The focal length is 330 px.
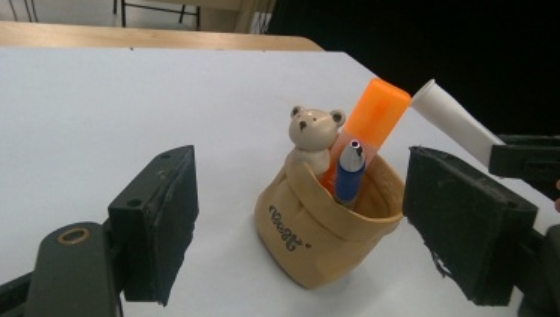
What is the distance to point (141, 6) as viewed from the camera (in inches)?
81.36

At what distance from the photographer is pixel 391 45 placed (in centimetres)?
118.7

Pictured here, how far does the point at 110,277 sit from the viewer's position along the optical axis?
0.054 meters

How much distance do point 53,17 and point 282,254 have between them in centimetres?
207.7

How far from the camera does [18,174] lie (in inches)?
8.09

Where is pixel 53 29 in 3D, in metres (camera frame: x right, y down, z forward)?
(-0.279, -0.160, 0.389)

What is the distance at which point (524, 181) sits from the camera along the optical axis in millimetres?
498

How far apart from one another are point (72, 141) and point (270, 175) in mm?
160

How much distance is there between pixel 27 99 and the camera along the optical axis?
0.850 feet

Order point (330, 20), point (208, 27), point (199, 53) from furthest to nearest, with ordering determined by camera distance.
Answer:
point (208, 27) > point (330, 20) > point (199, 53)

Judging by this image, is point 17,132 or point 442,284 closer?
point 17,132

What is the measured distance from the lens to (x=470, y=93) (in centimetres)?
103.3

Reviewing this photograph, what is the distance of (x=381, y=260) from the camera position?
0.257 metres

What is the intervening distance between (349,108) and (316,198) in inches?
11.68

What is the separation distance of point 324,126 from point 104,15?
2.179 m

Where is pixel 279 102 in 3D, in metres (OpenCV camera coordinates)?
(-0.001, -0.068, 0.398)

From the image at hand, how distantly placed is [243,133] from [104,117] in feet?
0.412

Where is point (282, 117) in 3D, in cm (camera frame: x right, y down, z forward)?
(0.2, -4.7, 37.4)

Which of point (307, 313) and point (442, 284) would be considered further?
point (442, 284)

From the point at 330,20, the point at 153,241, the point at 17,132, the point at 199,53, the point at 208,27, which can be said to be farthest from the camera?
the point at 208,27

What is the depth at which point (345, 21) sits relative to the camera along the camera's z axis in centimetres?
130.6

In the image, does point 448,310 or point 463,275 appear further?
point 448,310

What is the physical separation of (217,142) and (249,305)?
154mm
